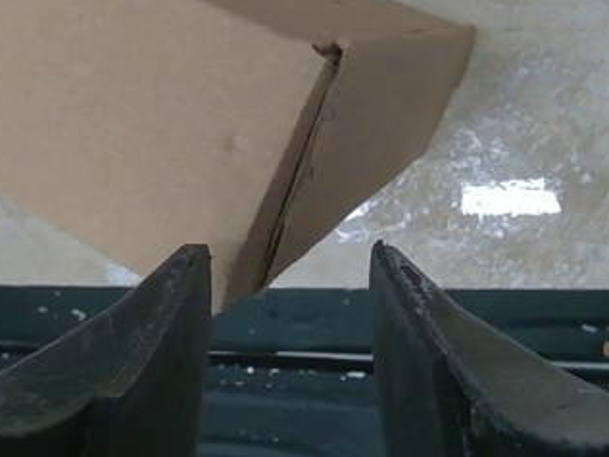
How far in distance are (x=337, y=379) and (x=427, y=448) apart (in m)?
0.29

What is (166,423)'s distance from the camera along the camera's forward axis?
0.328 feet

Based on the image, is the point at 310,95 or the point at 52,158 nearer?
the point at 310,95

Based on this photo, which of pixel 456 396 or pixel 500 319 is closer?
pixel 456 396

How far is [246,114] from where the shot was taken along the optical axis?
15.1 cm

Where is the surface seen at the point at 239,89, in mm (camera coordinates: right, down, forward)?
(-13, -28, 150)

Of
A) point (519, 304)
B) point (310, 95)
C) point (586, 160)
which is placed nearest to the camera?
point (310, 95)

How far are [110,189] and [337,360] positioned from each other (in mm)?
229

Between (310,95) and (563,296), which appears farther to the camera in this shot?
(563,296)

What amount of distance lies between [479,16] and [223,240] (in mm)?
200

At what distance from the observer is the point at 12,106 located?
17.5 cm

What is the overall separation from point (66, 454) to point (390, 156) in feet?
0.67

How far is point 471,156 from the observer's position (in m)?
0.33

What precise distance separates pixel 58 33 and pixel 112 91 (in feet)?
0.06

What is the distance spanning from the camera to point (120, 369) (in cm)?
8.4

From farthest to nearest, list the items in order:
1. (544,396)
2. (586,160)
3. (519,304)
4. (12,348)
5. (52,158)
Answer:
(12,348) → (519,304) → (586,160) → (52,158) → (544,396)

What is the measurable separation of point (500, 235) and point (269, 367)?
5.35 inches

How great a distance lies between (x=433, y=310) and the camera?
105 millimetres

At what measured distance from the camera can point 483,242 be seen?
0.34 meters

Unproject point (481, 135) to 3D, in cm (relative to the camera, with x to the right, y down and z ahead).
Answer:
(7.6, -4.0, 32.5)

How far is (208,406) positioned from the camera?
0.41 m

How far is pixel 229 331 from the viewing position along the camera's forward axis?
0.40 metres

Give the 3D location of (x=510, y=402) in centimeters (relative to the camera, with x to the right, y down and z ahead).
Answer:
(1.9, 1.6, 7.2)
